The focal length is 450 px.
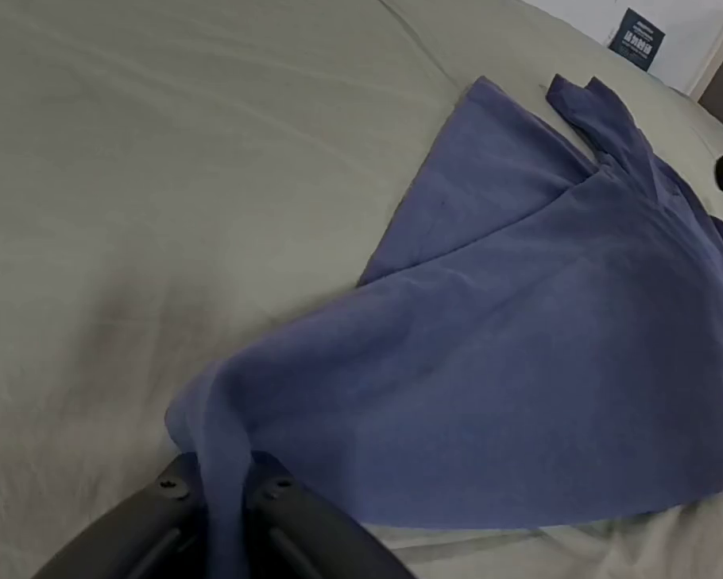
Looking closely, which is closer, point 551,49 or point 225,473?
point 225,473

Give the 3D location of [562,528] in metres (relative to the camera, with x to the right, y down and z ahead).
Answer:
(0.093, 0.100, 0.172)

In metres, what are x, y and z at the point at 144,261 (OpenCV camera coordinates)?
(-0.085, -0.011, 0.163)

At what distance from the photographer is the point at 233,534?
89 millimetres

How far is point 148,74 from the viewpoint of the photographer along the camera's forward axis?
22.9 cm

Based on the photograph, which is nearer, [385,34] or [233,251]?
[233,251]

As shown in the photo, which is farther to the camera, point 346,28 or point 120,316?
point 346,28

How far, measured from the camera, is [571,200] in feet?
0.969

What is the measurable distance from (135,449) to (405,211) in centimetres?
17.0

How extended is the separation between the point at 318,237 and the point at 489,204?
0.115m

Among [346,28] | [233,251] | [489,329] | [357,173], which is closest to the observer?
[233,251]

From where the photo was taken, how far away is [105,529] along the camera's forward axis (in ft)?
0.219

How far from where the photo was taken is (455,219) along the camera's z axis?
0.244 meters

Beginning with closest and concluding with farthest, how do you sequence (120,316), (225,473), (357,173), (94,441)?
(225,473)
(94,441)
(120,316)
(357,173)

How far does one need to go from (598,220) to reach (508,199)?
8.0 centimetres

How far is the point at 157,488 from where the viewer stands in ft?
0.278

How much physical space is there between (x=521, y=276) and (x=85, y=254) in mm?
210

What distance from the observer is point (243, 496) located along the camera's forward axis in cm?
9.1

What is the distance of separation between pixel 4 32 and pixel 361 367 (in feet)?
1.046

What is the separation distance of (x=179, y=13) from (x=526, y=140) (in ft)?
0.937

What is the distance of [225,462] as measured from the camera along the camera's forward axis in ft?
0.330

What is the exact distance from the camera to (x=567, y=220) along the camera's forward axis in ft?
0.926

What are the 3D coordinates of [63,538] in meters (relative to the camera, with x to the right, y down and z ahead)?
(-0.082, 0.078, 0.101)
